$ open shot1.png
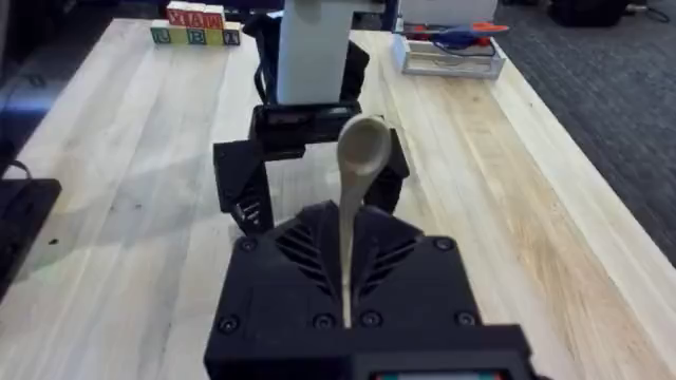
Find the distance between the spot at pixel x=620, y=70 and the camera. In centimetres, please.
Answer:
272.4
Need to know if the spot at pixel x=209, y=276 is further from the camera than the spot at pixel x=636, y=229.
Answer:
No
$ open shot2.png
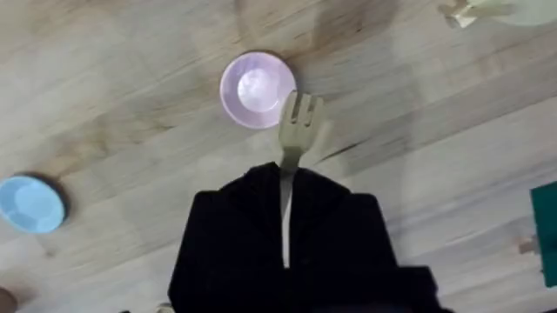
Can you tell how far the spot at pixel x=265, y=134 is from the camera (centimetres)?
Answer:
35.7
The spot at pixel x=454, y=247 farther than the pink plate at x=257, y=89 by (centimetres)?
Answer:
7.6
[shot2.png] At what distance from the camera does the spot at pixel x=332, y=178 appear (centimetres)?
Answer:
37.6
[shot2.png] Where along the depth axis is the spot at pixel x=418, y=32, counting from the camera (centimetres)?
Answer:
31.7
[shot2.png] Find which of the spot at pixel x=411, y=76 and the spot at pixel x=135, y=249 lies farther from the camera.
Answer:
spot at pixel x=135, y=249
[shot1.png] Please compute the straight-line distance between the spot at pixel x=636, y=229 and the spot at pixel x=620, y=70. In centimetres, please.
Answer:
288.3
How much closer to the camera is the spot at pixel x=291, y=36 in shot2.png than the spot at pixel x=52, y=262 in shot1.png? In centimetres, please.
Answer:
5.5
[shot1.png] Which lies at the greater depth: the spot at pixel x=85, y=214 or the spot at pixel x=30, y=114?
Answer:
spot at pixel x=30, y=114
